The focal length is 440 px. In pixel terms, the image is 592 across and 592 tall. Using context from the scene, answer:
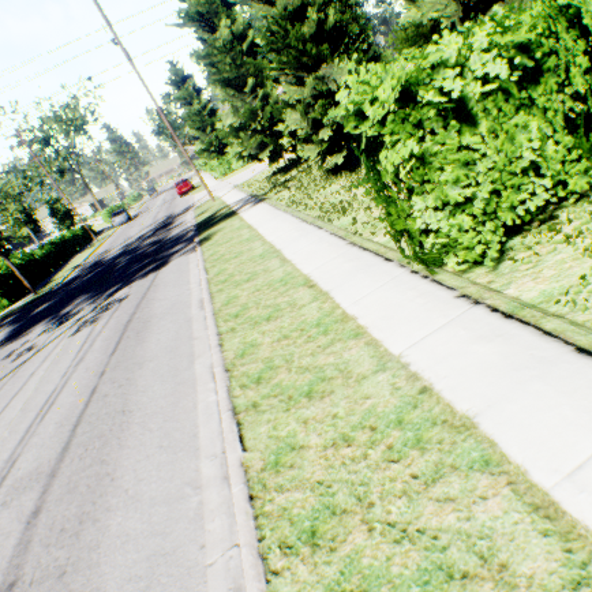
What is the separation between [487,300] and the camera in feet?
15.6

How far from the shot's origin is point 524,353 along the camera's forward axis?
12.5 feet

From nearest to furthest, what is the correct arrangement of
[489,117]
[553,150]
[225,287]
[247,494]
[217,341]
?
1. [247,494]
2. [489,117]
3. [553,150]
4. [217,341]
5. [225,287]

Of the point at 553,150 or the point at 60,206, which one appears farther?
the point at 60,206

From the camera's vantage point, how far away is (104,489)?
5.71 m

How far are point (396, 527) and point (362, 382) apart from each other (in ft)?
5.78

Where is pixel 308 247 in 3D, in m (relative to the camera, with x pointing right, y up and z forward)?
(0.34, 1.12, 9.98)

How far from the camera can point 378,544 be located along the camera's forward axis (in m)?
3.02

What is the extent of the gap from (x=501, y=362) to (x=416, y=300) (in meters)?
1.83

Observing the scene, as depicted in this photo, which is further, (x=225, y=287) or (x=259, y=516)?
(x=225, y=287)

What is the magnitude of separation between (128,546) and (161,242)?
20.8m

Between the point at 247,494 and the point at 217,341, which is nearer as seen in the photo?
the point at 247,494

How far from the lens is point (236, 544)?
12.7ft

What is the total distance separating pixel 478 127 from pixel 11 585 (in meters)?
7.18

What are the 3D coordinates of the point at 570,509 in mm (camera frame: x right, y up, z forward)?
(1693, -1313, 2526)

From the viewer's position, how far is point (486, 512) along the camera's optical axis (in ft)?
9.16

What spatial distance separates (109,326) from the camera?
12.9 meters

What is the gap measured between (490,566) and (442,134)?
4080 millimetres

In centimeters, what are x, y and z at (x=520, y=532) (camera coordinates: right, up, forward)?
(139, -146, 257)

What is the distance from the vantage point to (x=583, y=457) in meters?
2.74

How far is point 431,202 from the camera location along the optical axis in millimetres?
5218

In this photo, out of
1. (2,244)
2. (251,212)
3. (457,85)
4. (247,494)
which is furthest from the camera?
(2,244)

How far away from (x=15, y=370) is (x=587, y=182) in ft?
49.0
